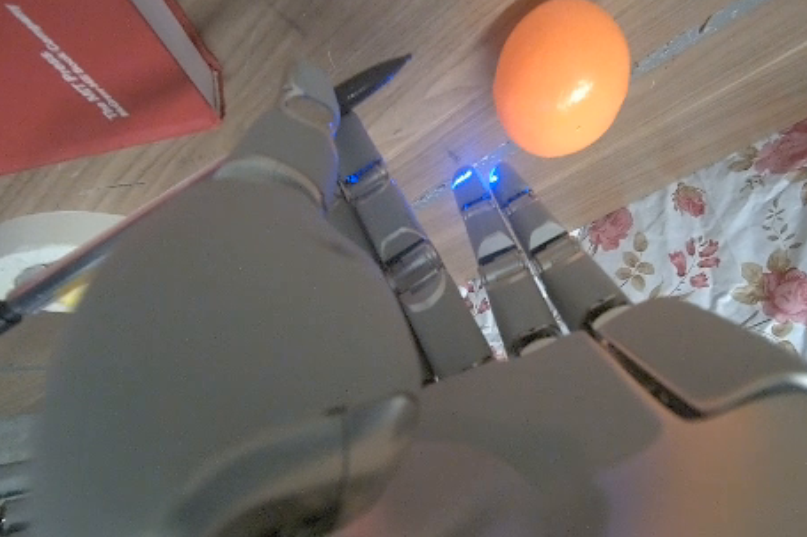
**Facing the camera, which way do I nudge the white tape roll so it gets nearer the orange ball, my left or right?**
Left

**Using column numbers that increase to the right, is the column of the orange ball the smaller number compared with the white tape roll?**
No

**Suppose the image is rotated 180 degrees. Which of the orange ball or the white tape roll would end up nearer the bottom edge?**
The orange ball

